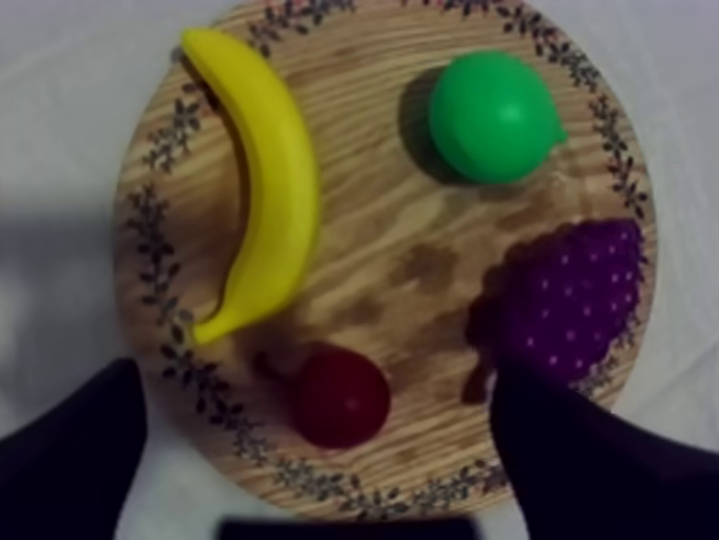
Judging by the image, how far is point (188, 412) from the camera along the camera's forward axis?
270mm

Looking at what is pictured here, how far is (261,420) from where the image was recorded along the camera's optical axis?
0.280 m

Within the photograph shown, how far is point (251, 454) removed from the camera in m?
0.277

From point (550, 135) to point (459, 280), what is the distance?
96 millimetres

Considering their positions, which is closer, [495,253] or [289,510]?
[289,510]

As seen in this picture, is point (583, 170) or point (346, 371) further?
point (583, 170)

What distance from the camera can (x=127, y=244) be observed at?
0.262 meters

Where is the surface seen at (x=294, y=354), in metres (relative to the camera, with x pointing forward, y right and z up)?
(0.289, -0.034, -0.044)

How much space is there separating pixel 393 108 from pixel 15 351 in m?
0.250

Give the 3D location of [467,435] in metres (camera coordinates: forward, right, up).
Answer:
(0.310, 0.064, -0.096)

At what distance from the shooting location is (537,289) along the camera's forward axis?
0.276 metres

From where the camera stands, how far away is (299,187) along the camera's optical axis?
0.820 ft

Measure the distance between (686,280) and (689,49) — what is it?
182 millimetres

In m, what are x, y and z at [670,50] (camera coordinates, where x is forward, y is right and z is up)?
(0.353, 0.242, 0.166)

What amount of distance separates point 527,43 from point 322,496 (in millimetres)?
292

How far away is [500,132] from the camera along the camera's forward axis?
0.254 metres

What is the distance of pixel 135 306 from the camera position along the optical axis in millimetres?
263

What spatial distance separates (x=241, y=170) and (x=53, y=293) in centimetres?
12.1

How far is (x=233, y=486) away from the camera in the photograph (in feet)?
0.929

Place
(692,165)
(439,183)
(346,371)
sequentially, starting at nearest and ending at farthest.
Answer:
(346,371)
(439,183)
(692,165)

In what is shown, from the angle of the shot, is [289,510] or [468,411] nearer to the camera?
[289,510]

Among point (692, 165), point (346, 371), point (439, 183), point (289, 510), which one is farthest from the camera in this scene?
point (692, 165)

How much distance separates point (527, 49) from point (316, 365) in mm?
226
